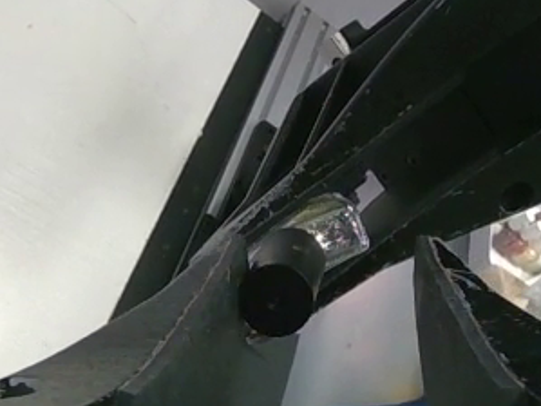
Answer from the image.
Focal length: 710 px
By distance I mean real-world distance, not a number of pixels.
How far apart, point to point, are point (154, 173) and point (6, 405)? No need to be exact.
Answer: ~59 cm
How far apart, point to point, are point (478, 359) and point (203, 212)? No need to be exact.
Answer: ~59 cm
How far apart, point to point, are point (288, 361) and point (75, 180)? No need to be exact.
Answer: ~24 cm
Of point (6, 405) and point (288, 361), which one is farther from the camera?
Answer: Point (288, 361)
